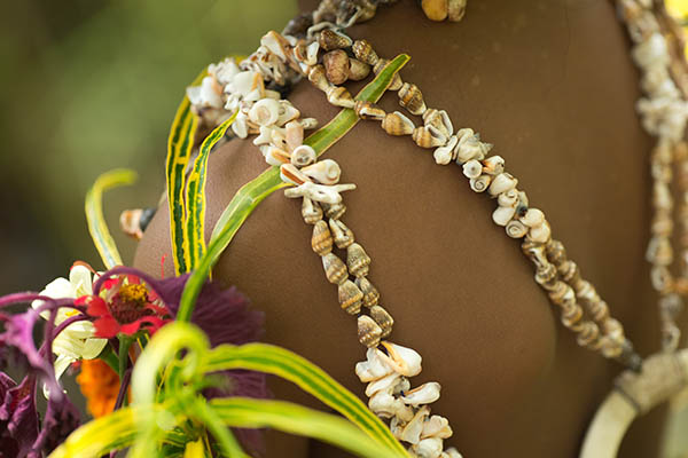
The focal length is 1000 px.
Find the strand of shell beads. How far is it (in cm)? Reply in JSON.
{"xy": [507, 203], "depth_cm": 43.0}
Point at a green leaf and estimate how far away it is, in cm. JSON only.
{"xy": [273, 184], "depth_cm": 40.2}
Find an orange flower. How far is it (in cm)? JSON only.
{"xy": [99, 386], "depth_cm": 45.7}
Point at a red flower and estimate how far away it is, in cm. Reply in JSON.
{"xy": [124, 309], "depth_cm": 37.7}
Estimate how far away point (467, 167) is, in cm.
42.1
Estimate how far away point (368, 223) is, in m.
0.410
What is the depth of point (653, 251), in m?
0.542
